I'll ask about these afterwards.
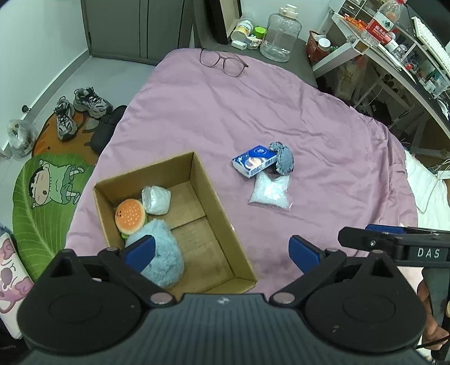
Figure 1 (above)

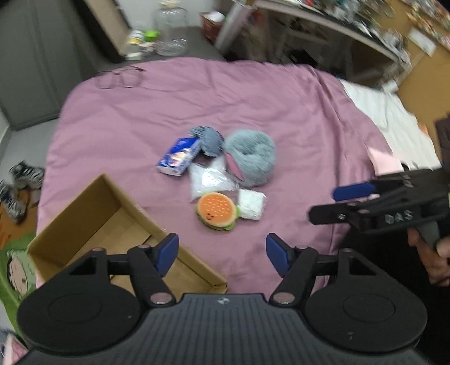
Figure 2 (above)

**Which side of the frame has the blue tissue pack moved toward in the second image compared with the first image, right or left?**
left

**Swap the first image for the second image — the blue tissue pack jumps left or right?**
left

